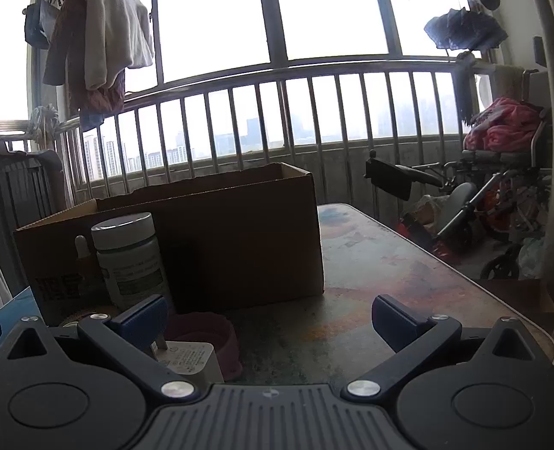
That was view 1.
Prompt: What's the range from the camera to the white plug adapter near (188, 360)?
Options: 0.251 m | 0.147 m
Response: 0.147 m

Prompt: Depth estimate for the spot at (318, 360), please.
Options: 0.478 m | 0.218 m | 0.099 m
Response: 0.218 m

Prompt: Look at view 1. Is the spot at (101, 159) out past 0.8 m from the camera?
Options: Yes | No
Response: Yes

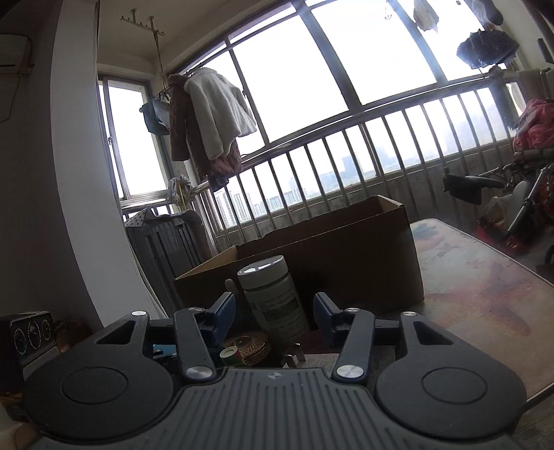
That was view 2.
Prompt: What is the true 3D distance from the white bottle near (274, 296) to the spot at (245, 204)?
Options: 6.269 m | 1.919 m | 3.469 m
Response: 1.919 m

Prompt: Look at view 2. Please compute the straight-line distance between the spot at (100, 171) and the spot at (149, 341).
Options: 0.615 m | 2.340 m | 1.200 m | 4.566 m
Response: 1.200 m

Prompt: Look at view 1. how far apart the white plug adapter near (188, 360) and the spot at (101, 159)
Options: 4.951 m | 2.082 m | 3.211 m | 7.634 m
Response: 2.082 m

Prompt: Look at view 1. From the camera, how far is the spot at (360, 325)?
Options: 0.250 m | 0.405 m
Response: 0.250 m

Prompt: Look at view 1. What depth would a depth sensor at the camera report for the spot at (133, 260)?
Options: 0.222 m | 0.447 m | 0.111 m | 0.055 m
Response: 0.222 m

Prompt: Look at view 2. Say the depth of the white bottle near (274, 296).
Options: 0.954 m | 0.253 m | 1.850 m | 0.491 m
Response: 0.253 m

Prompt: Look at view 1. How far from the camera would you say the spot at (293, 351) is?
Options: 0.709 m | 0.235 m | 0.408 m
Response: 0.235 m

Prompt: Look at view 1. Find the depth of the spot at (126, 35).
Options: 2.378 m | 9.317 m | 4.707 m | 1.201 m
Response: 1.201 m

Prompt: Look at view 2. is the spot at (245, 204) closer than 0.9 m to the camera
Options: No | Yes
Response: No

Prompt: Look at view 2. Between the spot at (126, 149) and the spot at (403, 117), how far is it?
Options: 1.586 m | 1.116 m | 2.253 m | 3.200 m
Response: 2.253 m

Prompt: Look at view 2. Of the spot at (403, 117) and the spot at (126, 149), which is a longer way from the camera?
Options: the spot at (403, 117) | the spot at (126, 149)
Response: the spot at (126, 149)

